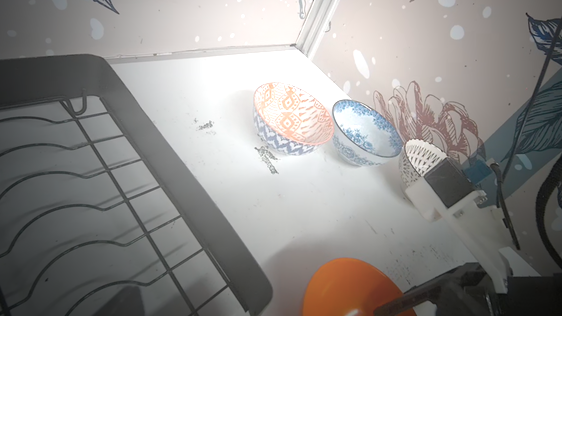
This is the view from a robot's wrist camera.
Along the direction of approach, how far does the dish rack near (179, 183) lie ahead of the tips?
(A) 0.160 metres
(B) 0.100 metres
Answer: (A) 0.160 metres
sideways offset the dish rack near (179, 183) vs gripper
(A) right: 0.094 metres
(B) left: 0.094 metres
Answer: (B) left: 0.094 metres
